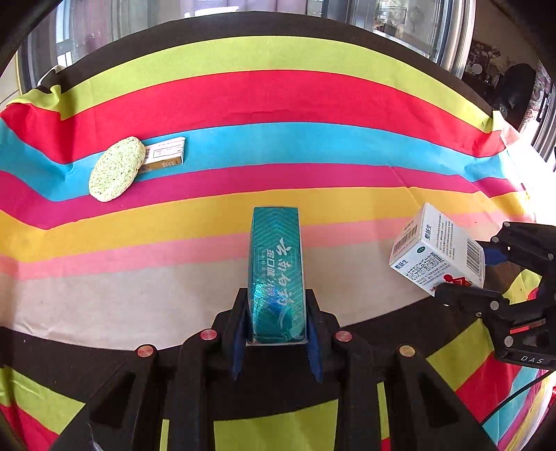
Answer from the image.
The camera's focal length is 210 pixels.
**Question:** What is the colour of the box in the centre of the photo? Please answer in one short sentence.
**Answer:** The box in the centre is teal.

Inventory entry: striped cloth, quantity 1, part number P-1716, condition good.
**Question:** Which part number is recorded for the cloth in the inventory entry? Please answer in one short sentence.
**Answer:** The recorded part number is P-1716.

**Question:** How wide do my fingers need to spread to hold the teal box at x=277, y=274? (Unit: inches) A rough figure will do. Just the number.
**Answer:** 1

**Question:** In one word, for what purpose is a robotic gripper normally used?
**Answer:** Grasping

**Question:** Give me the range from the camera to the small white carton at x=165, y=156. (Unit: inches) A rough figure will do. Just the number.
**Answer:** 8

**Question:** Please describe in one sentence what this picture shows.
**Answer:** The picture shows black robotic grippers near several small boxes and a pale oval object on a surface covered with a multicoloured striped cloth.

